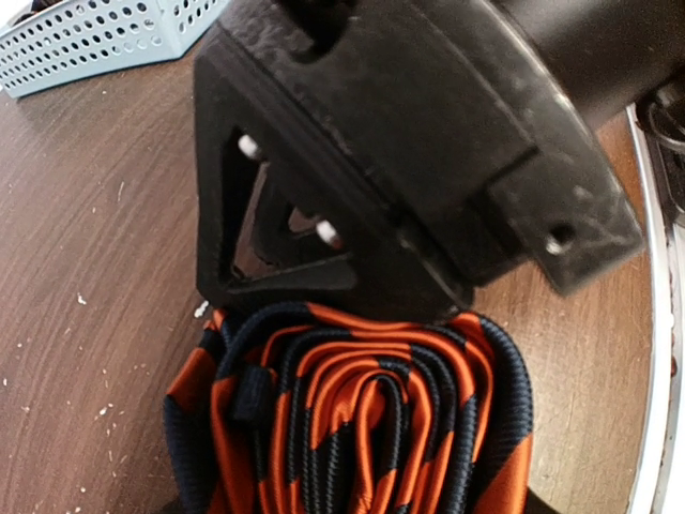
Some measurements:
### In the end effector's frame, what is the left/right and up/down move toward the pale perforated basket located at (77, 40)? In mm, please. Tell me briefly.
Go 236mm left and 176mm up.

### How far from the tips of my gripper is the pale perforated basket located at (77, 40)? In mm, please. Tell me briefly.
353mm.

